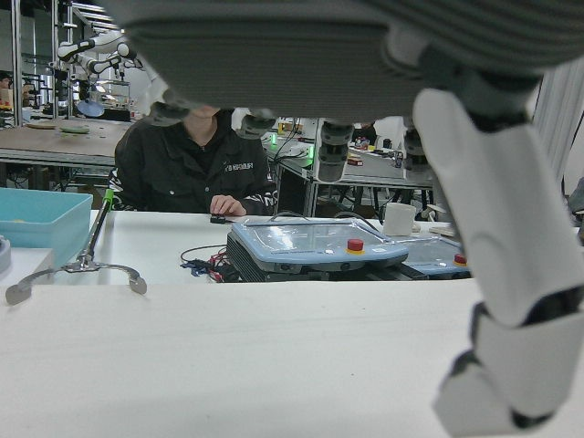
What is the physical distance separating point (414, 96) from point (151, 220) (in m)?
1.139

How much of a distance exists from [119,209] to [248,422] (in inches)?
43.51

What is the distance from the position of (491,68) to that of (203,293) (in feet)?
1.733

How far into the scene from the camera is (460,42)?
0.069 meters

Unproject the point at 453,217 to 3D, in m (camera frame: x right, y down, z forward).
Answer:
(0.034, 0.000, 0.090)

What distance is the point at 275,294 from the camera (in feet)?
1.916

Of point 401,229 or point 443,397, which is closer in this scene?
point 443,397

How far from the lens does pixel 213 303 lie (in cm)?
53.7

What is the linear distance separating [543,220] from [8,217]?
3.263ft

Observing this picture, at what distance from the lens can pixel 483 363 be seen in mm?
102

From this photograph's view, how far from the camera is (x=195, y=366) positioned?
407 mm

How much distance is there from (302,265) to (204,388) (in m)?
0.347

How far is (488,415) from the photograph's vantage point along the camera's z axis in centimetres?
10.4

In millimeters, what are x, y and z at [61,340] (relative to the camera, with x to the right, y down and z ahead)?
(-232, 124, 422)

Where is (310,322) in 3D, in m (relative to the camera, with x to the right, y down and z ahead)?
(0.021, 0.129, 0.518)

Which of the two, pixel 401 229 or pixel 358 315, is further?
pixel 401 229

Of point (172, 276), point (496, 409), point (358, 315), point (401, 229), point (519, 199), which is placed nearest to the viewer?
point (519, 199)

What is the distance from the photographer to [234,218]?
1250 mm

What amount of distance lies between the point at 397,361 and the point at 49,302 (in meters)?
0.403

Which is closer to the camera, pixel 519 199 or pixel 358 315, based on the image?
pixel 519 199

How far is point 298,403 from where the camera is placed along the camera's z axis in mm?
373

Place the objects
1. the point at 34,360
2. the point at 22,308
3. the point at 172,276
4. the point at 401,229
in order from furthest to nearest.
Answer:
the point at 401,229
the point at 172,276
the point at 22,308
the point at 34,360

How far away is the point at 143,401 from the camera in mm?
352
